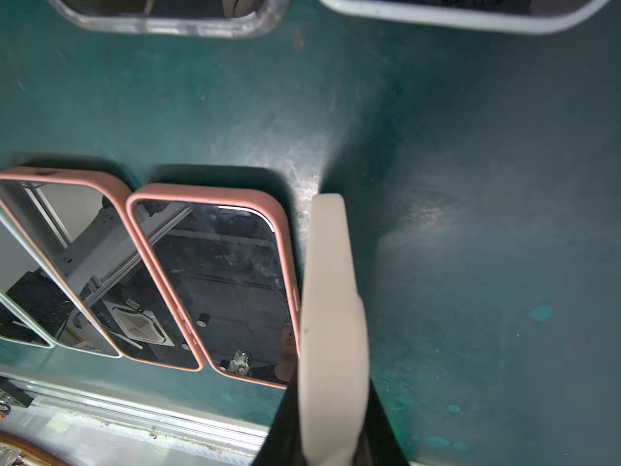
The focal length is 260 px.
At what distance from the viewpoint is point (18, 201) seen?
135 millimetres

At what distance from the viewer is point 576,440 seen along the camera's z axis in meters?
0.165

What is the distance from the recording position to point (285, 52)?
8.2cm

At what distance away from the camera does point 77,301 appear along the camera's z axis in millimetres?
172

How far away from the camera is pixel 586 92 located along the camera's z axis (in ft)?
0.231

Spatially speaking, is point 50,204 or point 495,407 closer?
point 50,204

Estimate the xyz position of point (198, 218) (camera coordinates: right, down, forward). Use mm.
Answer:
(-48, -6, 115)

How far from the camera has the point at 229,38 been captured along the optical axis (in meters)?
0.083

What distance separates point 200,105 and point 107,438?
0.505 m

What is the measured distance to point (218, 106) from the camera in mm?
96

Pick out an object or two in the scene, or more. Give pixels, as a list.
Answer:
- white-cased phone (330, 322)

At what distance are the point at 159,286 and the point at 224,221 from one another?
0.064m

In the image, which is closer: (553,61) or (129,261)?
(553,61)

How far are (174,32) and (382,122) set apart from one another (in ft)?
0.238

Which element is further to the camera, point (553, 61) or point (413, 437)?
point (413, 437)

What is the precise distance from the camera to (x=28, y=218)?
13.9cm

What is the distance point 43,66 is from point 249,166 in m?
0.084

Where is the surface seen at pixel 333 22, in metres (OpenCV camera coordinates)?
(0.007, -0.057, 0.075)
